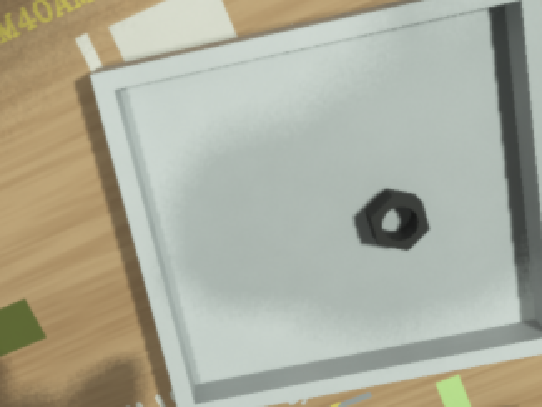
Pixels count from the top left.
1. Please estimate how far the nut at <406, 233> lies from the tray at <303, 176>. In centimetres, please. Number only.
3.6
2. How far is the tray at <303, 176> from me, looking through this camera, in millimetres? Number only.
222
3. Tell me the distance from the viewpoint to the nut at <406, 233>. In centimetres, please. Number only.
22.6
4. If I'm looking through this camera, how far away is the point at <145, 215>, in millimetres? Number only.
209
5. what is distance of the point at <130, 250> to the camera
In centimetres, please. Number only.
22.7
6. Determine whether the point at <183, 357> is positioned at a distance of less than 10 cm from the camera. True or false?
False.
